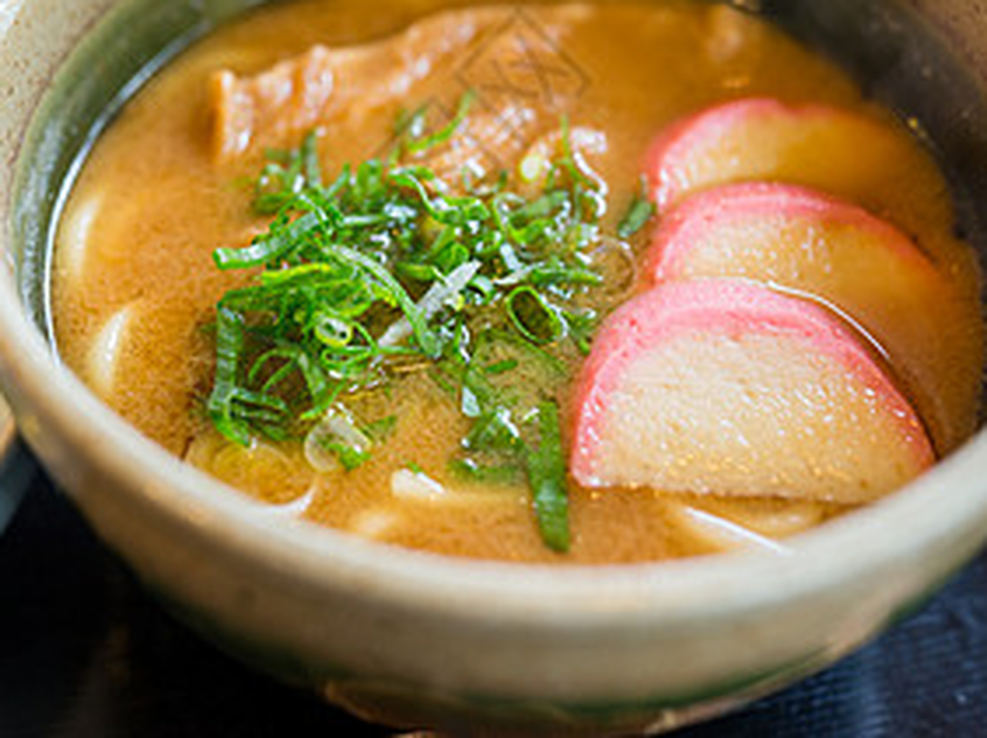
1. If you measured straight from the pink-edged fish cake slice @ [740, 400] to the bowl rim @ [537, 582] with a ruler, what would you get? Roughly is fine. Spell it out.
Seventy-four millimetres
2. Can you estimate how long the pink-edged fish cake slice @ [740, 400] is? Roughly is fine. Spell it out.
Fifty-five millimetres
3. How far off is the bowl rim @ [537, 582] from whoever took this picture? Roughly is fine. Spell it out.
Two hundred sixty-seven millimetres
